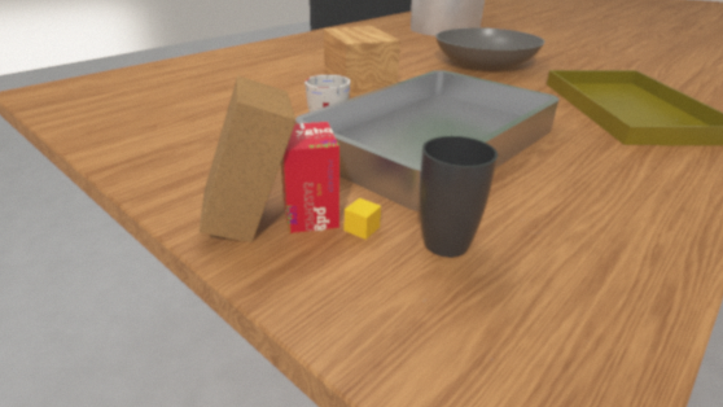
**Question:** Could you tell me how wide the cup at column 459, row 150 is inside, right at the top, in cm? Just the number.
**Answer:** 4.8

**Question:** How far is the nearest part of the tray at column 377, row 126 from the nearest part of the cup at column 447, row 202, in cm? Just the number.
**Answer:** 2.4

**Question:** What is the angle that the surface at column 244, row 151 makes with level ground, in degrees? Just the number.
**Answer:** 90

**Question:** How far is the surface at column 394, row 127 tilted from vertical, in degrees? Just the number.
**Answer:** 90

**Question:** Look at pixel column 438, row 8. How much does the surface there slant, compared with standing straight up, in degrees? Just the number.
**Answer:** 1

